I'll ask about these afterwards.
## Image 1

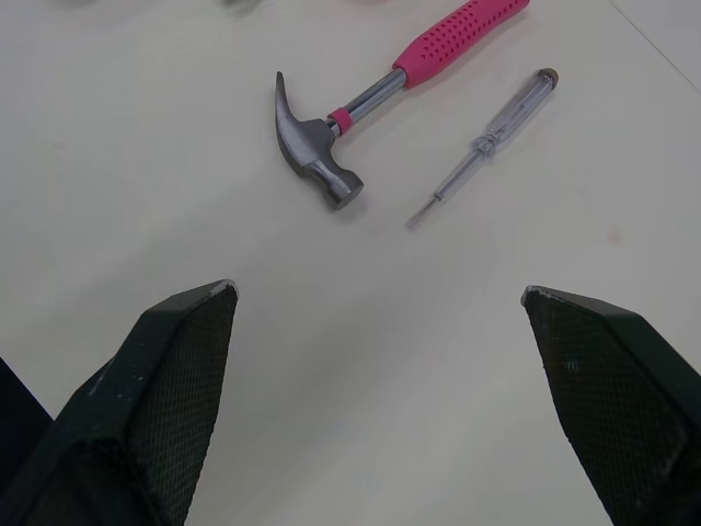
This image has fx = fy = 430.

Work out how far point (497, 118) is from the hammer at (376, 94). 7.0 cm
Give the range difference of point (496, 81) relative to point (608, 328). 16.8 cm
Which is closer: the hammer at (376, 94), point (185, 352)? Point (185, 352)
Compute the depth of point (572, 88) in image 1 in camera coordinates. 24.7 cm
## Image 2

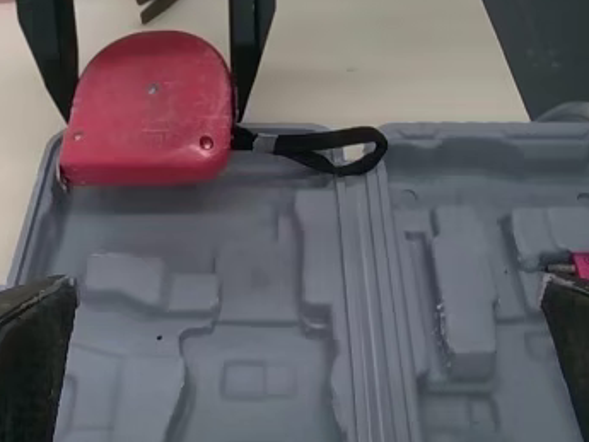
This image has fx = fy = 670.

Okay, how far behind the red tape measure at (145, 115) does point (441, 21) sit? 11.6 cm
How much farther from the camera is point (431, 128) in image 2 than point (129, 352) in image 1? 20.7 cm
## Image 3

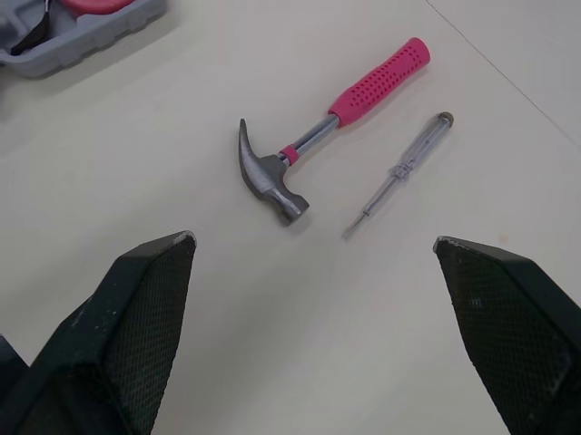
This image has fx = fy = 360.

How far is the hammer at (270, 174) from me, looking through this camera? 21.9 cm
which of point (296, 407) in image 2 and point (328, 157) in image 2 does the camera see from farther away Point (328, 157) in image 2
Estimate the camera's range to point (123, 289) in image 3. 6.4 cm
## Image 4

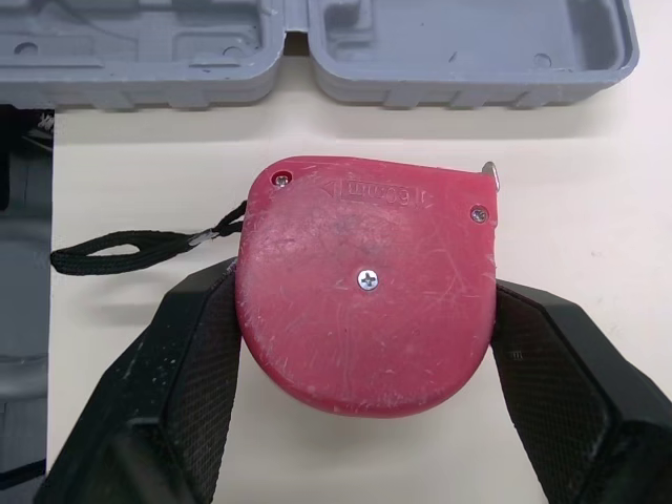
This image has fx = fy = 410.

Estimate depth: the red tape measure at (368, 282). 8.7 cm
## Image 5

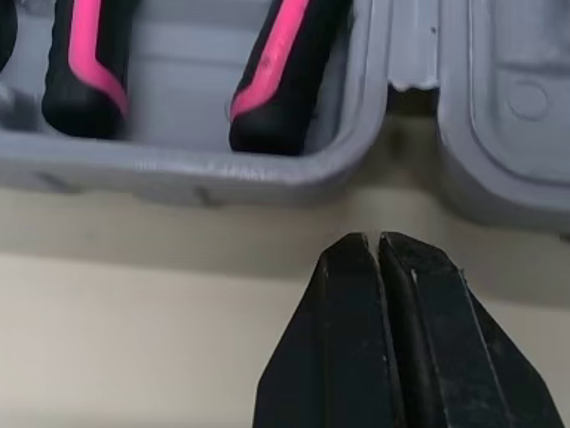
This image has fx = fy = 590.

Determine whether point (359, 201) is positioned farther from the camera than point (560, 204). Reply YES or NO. YES
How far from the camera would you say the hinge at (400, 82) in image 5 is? 9.0 cm
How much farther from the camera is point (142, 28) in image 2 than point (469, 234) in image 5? 23.9 cm
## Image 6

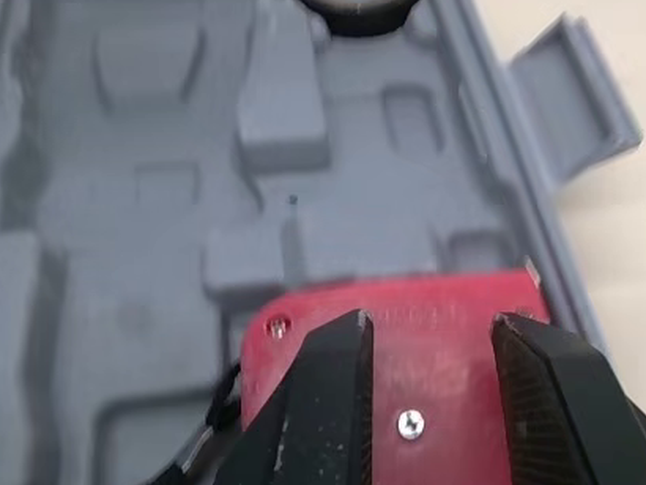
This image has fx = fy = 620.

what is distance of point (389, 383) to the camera 10.3 cm
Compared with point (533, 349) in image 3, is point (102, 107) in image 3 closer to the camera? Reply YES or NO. NO
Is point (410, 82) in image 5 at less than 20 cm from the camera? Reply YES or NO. YES
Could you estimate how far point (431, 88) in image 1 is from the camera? 23.3 cm
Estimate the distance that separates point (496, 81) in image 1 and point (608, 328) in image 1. 20.7 cm
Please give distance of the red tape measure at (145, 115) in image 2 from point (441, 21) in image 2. 18.1 cm
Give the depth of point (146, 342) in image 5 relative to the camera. 9.6 cm
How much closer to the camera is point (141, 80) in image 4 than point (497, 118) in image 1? 11.2 cm
